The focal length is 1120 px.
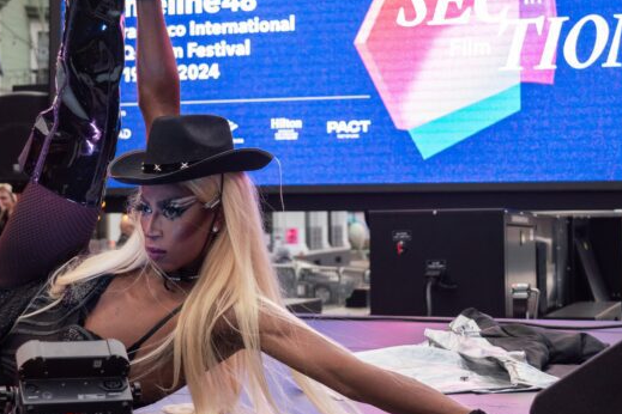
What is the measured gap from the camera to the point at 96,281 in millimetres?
2807

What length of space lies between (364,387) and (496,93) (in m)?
3.94

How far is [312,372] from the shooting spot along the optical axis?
243 cm

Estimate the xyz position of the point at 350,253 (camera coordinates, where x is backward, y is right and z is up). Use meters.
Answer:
(-20.52, 0.72, -0.84)

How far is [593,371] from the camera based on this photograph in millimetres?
1882

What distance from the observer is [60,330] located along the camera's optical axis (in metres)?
2.68

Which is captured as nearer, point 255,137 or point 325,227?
point 255,137

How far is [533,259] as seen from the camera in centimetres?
671

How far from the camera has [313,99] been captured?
6.35 m

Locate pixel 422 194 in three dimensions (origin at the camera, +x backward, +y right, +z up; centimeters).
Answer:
(-631, 62, 7)

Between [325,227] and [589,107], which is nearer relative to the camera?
[589,107]

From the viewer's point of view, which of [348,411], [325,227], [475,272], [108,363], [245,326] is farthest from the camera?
[325,227]

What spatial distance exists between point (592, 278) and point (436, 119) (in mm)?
3198

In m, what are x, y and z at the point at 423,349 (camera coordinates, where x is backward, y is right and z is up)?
(-3.90, 0.39, -0.49)

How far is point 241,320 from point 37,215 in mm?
770

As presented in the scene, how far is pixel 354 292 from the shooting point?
850cm

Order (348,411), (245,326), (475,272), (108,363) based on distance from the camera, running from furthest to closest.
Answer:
1. (475,272)
2. (348,411)
3. (245,326)
4. (108,363)

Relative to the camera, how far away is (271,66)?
643 centimetres

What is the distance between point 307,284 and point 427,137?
187 inches

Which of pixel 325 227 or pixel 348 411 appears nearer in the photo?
pixel 348 411

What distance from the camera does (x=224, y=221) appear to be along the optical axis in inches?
105

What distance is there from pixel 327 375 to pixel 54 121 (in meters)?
1.26

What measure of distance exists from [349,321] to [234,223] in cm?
288
